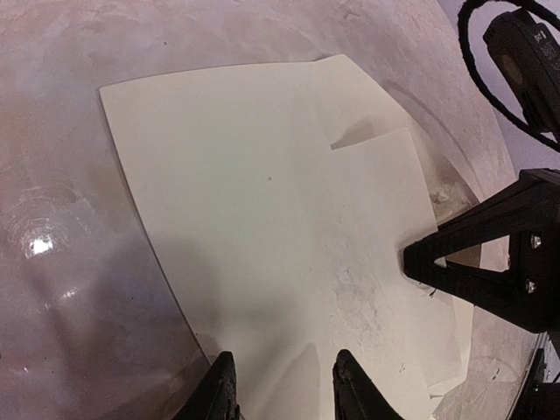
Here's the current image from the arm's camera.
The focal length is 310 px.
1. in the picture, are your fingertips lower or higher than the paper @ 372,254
lower
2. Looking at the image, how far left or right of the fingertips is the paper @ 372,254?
right: 4.1 centimeters
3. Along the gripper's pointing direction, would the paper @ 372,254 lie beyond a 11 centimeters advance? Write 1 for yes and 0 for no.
0
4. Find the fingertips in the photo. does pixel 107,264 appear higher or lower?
higher
